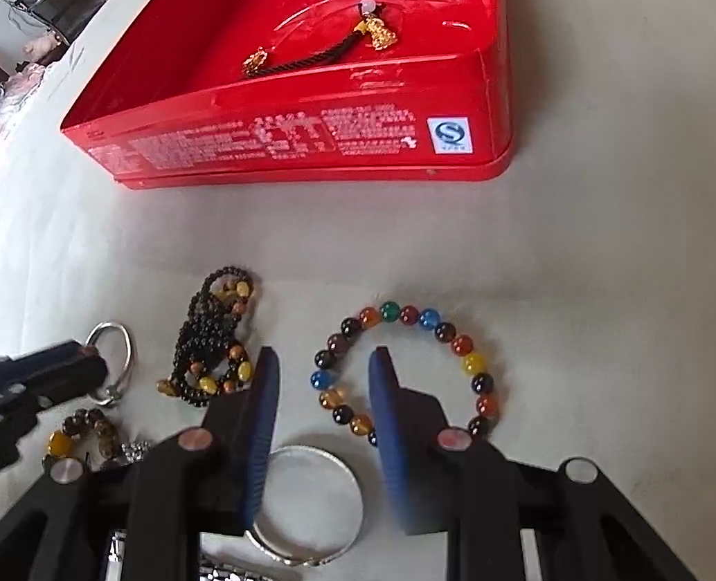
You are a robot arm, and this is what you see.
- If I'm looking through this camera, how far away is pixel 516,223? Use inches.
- 6.4 inches.
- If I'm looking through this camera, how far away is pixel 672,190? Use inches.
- 5.6 inches.
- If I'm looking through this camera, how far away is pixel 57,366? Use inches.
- 6.1 inches.
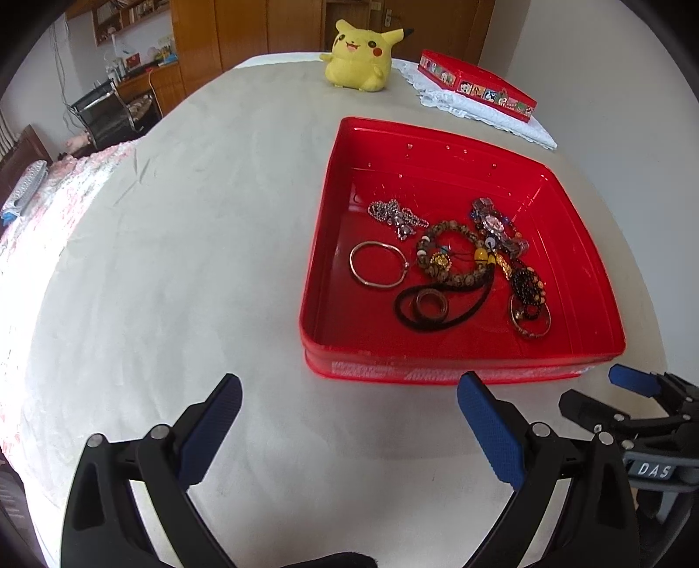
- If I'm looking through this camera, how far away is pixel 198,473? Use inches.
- 2.4 inches.
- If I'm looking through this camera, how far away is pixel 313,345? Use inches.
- 4.6 inches.
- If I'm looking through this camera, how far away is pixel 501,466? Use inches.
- 2.5 inches.
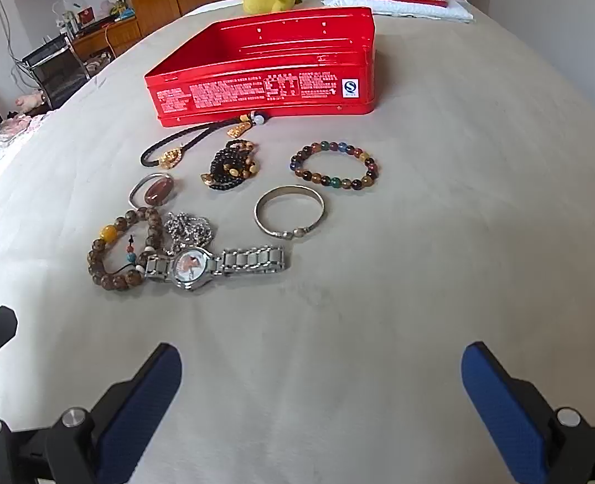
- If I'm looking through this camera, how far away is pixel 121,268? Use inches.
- 9.0 inches.
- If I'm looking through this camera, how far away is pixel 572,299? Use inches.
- 6.4 inches.
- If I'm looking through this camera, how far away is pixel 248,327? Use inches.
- 7.4 inches.
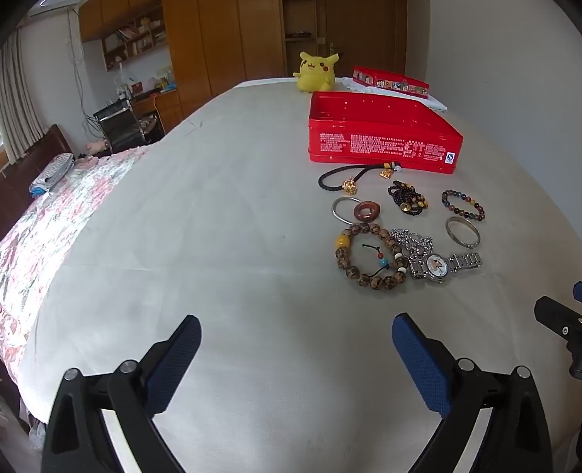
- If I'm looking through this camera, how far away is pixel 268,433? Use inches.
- 4.5 inches.
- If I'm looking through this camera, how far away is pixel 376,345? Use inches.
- 6.0 inches.
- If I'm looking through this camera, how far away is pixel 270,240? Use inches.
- 9.3 inches.
